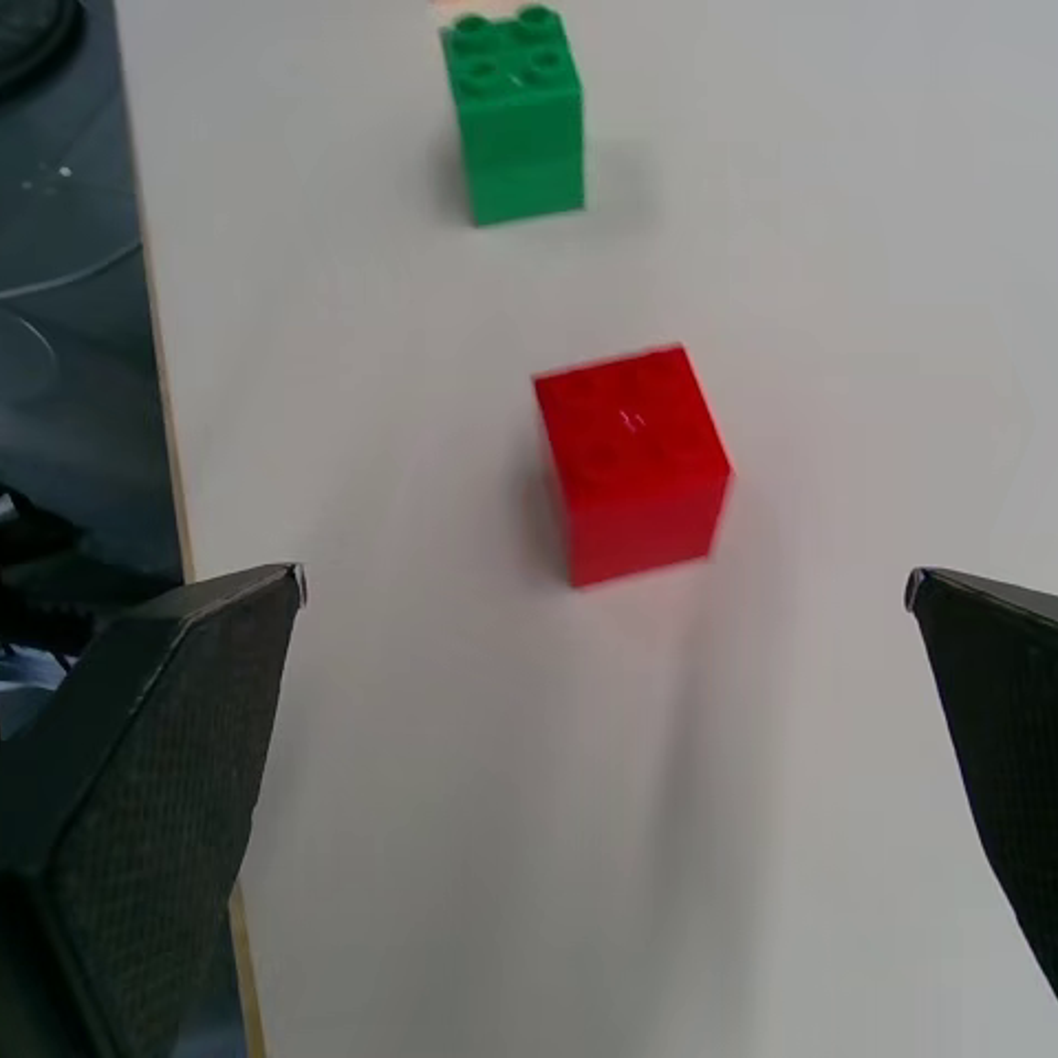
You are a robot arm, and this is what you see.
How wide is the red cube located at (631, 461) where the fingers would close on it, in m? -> About 0.030 m across.
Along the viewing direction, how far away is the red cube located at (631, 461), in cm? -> The depth is 15.1 cm.
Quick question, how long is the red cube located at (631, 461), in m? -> Probably 0.042 m.
